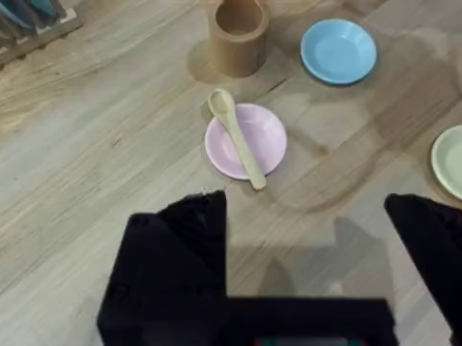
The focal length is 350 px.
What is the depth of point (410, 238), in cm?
15.3
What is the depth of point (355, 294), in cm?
30.7
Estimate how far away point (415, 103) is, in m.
0.36
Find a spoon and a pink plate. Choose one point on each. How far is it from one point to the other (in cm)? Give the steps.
Spoon: pixel (237, 137), depth: about 33.4 cm
Pink plate: pixel (261, 136), depth: about 34.7 cm
Offset in the image plane: about 2.4 cm
Depth offset = 34.7 - 33.4 = 1.3 cm
Total distance = sqrt(offset in the image plane^2 + depth offset^2) = sqrt(2.4^2 + 1.3^2) = 2.7 cm
